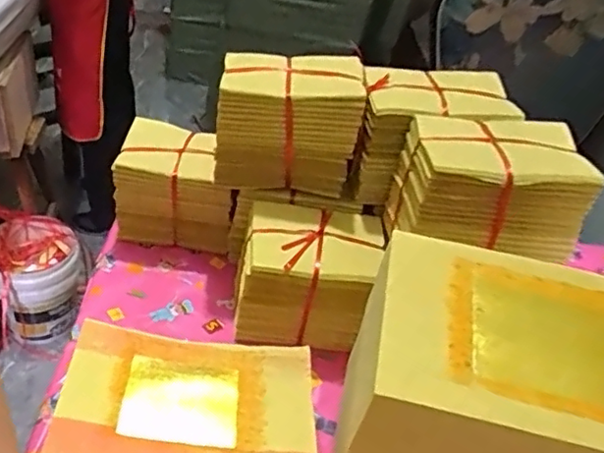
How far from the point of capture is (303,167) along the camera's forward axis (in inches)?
29.47

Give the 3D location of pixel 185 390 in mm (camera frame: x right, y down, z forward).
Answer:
(-111, 156, 557)

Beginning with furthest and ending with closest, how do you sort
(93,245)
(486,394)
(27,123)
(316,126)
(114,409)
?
(93,245)
(27,123)
(316,126)
(114,409)
(486,394)

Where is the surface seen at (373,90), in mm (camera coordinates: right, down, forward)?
(78, -156, 738)

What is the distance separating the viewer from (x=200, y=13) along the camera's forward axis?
99.79 inches

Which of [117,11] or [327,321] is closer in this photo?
[327,321]

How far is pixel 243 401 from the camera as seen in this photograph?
56.2 centimetres

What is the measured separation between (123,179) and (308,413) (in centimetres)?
40.2

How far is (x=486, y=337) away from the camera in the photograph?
46.4 centimetres

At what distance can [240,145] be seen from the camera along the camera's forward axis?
0.734m

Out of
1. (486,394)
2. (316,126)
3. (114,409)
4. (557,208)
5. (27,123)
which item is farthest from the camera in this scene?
(27,123)

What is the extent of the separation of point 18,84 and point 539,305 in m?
1.426

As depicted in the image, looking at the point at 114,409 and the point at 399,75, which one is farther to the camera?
the point at 399,75

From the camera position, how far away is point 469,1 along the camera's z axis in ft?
4.424

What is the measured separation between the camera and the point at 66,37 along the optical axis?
5.254ft

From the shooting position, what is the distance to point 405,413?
0.649m

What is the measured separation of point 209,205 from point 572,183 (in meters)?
0.409

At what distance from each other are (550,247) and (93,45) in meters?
1.368

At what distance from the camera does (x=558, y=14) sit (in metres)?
1.288

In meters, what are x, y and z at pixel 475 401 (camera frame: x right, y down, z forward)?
(0.111, 0.115, 0.418)

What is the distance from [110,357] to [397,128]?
398 mm

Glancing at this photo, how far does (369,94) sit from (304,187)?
0.130 metres

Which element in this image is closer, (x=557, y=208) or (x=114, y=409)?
(x=114, y=409)
